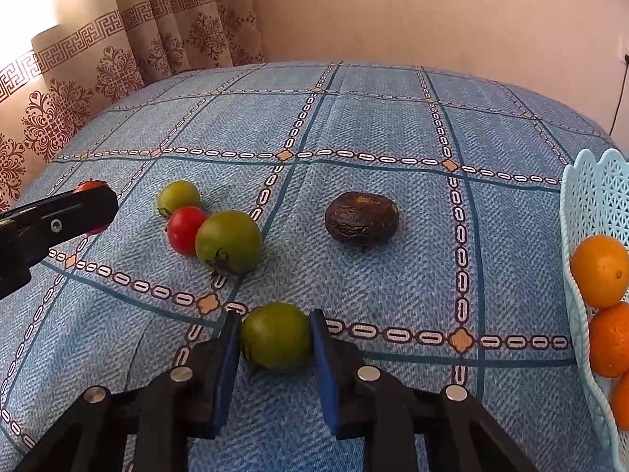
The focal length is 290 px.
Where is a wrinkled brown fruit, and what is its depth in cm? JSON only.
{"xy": [361, 217], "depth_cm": 13.5}
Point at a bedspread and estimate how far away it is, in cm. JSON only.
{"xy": [372, 130], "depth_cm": 22.2}
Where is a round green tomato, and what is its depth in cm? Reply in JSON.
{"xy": [229, 241], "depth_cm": 13.8}
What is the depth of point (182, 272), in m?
0.16
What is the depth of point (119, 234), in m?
0.19
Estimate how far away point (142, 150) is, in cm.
26.7
